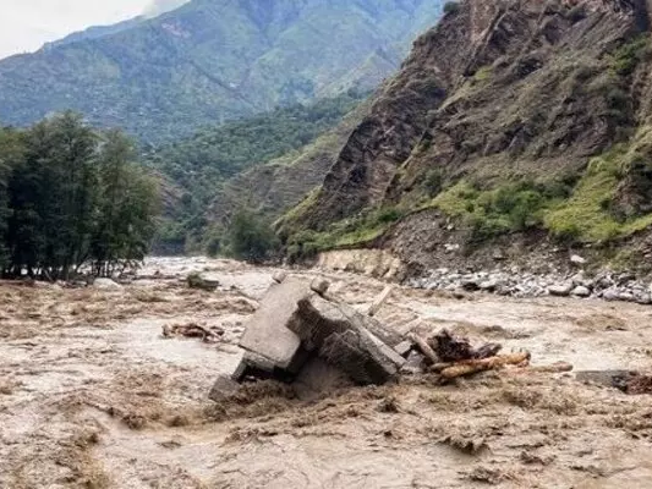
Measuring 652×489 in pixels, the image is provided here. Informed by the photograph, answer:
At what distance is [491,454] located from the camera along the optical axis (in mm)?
9966

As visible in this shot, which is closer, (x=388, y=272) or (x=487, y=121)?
(x=388, y=272)

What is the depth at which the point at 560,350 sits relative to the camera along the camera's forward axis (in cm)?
1988

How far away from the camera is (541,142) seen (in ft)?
202

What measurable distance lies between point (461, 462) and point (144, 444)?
5137 millimetres

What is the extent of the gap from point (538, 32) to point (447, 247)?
120ft

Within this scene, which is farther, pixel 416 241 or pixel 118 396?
pixel 416 241

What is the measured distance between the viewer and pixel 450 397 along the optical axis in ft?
44.2

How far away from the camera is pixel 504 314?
30.2m

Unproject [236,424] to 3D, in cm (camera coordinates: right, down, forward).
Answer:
(-159, 321, 1290)

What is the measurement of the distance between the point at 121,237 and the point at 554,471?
56659 millimetres

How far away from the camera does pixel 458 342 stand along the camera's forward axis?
1578 centimetres

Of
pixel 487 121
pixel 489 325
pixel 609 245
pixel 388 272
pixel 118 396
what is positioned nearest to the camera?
pixel 118 396

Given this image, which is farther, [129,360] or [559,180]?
[559,180]

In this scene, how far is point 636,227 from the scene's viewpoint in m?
40.0

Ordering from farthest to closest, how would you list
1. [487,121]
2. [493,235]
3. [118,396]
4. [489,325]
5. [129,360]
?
[487,121] → [493,235] → [489,325] → [129,360] → [118,396]

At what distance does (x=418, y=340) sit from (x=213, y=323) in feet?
44.7

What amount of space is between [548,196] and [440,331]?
4030 centimetres

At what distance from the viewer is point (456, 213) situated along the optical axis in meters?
57.6

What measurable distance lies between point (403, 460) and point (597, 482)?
2.54m

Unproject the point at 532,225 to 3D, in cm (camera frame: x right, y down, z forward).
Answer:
(1411, -129, 4893)

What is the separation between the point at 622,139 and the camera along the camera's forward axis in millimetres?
54702

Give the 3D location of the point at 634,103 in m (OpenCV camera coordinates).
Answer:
(24.24, -11.11, 56.19)
